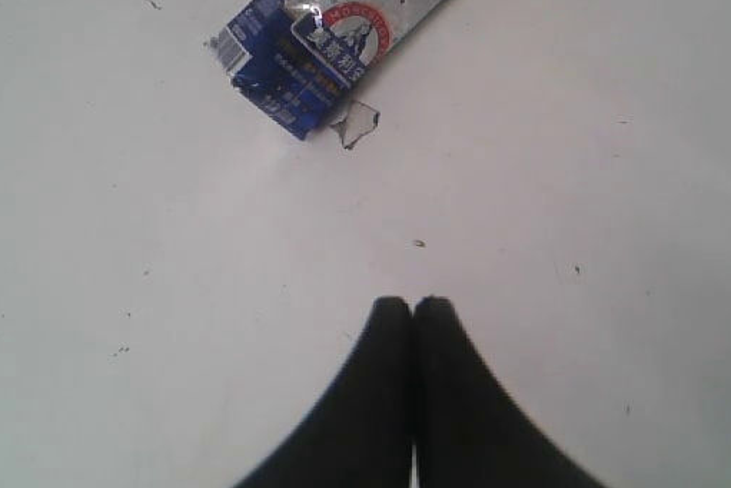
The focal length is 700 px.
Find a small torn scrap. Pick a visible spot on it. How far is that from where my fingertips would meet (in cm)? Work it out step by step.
Where the fingertips would meet: pixel (412, 349), depth ≈ 12.0 cm
Small torn scrap: pixel (362, 120), depth ≈ 29.9 cm
Ahead = object depth − fingertip depth = 29.9 − 12.0 = 17.9 cm
Right of the fingertips ≈ -1.9 cm
Down from the fingertips ≈ -4.9 cm
Straight-line distance = √(ahead² + right² + down²) = √(17.9² + (-1.9)² + (-4.9)²) = 18.7 cm
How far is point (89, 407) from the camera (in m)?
0.303
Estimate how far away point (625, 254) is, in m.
0.214
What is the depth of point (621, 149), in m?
0.231
